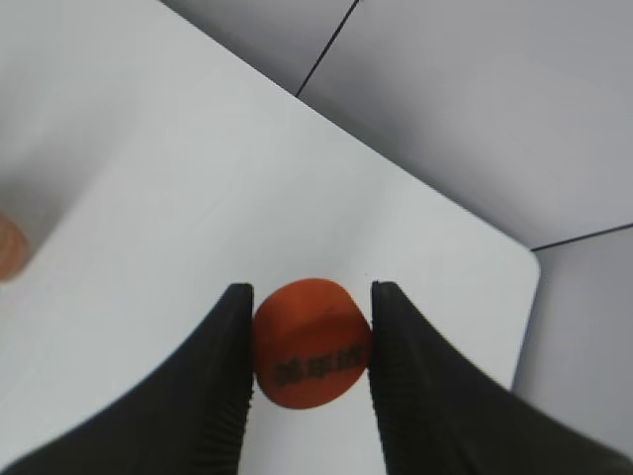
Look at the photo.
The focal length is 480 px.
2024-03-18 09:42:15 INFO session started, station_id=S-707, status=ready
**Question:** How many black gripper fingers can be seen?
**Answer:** Two black gripper fingers can be seen.

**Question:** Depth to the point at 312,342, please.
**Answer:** Approximately 4.3 inches.

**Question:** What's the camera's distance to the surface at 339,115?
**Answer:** Roughly 29.5 inches from the viewpoint.

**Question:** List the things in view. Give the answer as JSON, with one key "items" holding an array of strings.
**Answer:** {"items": ["shiny orange-red round object", "black gripper fingers", "white surface", "partly visible orange-brown rounded object", "grey area beyond the white surface", "thin dark lines"]}

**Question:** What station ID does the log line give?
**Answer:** S-707

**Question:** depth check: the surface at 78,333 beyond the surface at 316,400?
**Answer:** yes

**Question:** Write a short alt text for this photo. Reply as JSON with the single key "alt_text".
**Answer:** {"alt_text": "A shiny orange-red round object between two black gripper fingers, seen from above a white surface"}

